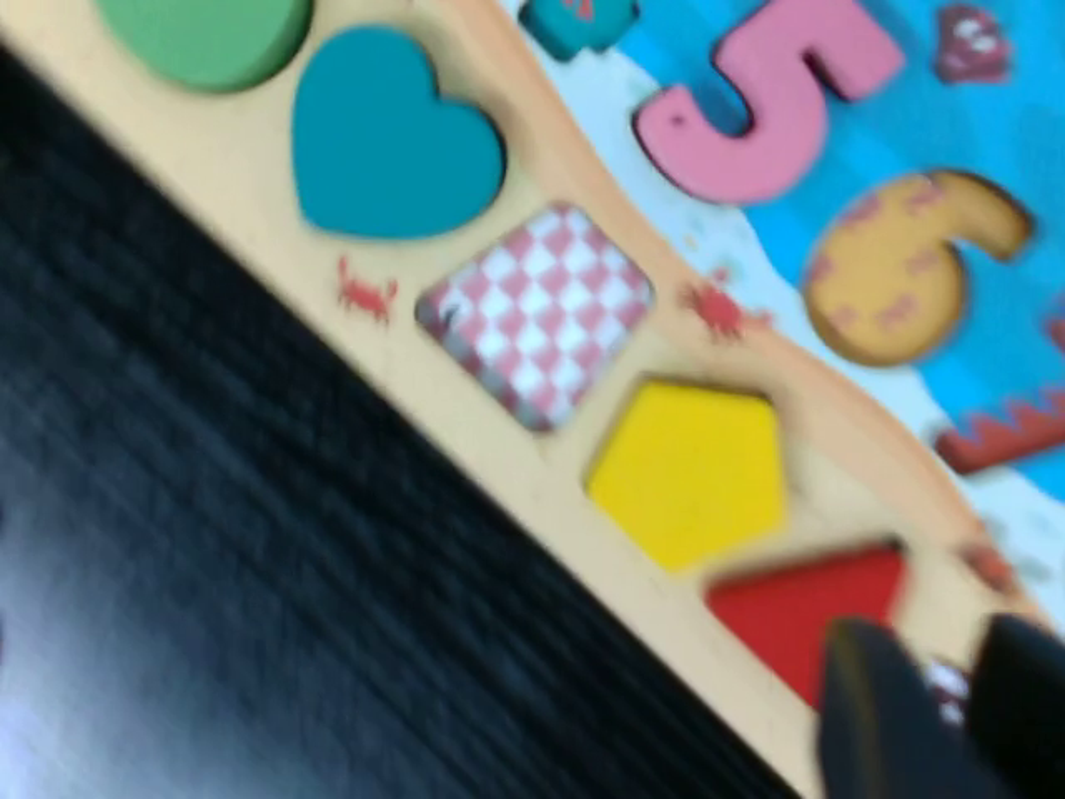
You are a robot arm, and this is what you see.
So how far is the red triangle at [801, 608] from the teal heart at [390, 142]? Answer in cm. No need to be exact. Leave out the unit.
11
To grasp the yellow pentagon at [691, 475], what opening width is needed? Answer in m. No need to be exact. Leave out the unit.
0.04
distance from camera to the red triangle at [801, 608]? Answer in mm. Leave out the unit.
192
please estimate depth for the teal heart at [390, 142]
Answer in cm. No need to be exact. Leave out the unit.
17
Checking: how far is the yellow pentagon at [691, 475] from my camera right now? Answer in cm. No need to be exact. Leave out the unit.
19
